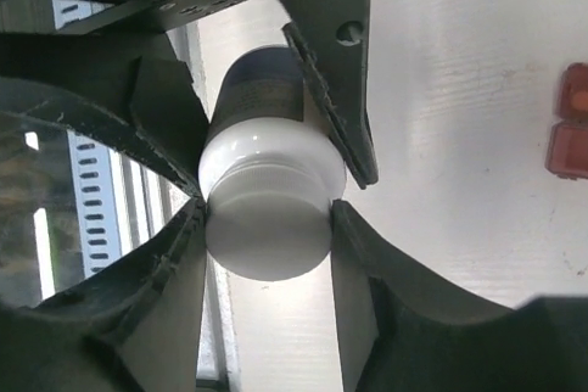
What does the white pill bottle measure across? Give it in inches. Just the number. 1.8
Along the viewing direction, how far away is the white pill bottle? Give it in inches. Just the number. 5.4
